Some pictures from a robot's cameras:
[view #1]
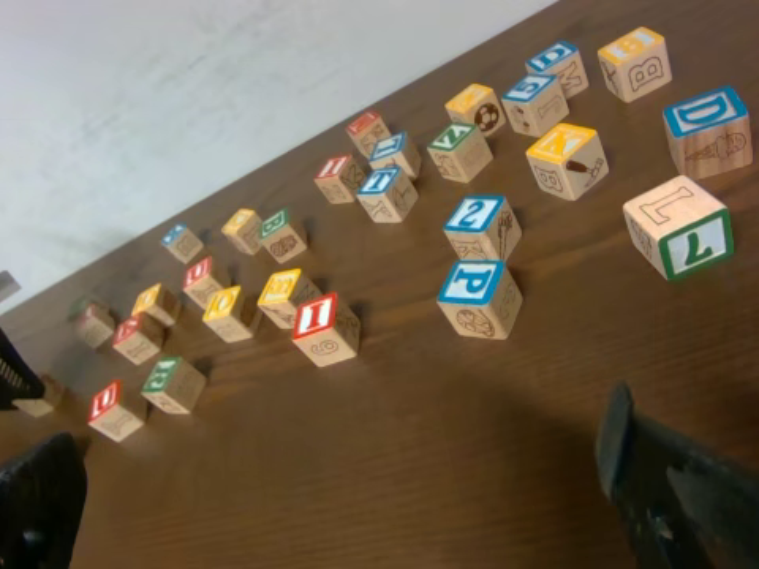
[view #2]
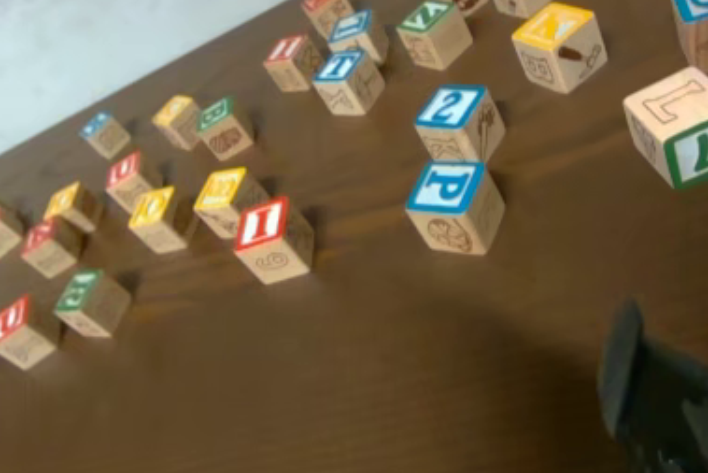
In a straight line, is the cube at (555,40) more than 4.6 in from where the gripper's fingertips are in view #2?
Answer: Yes
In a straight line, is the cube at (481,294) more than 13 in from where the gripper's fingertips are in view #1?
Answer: No
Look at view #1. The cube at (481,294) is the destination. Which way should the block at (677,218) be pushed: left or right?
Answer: Left
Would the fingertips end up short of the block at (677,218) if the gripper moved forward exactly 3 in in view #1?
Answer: Yes
